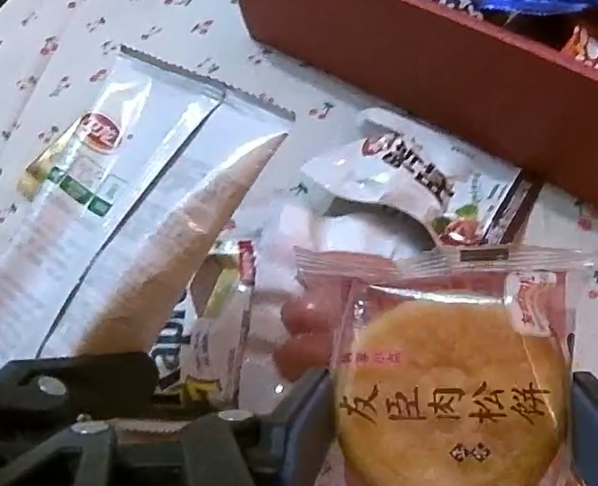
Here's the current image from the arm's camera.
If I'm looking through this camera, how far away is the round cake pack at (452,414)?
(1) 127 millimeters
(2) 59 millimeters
1
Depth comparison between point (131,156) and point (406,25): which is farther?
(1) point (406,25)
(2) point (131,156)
1
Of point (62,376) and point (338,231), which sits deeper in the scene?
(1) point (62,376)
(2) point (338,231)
2
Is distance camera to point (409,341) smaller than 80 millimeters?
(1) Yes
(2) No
2
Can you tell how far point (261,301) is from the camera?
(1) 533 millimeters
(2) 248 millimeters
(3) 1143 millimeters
2
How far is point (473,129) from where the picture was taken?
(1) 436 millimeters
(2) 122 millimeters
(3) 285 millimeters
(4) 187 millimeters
3
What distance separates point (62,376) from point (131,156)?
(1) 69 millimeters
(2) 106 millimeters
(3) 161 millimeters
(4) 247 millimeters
1
